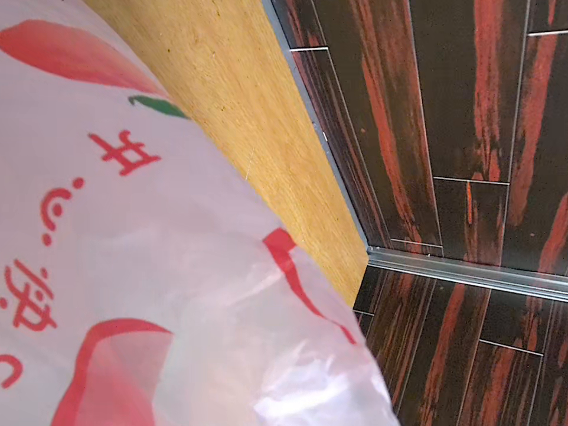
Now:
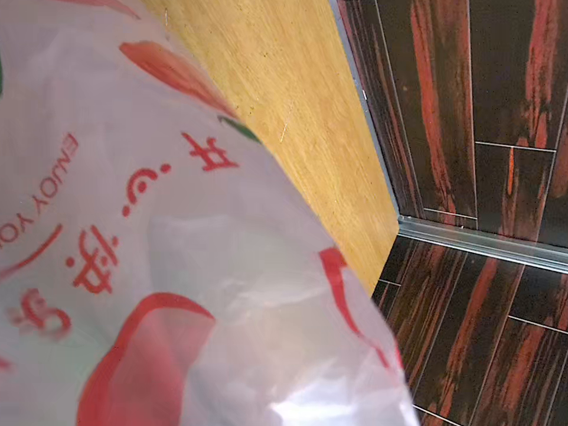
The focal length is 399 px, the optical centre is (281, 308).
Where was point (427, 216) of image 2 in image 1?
[394, 246]
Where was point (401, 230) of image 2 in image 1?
[371, 261]
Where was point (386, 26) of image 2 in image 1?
[340, 75]
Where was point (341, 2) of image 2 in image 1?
[295, 53]
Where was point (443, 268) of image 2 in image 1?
[414, 296]
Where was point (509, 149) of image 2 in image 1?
[466, 183]
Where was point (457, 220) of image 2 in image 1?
[424, 249]
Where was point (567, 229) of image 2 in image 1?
[527, 254]
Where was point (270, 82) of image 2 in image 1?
[229, 134]
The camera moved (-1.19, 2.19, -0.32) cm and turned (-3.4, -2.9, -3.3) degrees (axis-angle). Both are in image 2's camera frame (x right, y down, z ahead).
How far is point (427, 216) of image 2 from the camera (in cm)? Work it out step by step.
Match in image 1: (394, 246)
Lens distortion: small, but non-square pixels can throw off triangulation
Estimated depth ≈ 87.2 cm
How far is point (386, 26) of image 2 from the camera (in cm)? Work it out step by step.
Match in image 1: (340, 75)
Lens distortion: small, but non-square pixels can throw off triangulation
Estimated depth ≈ 51.0 cm
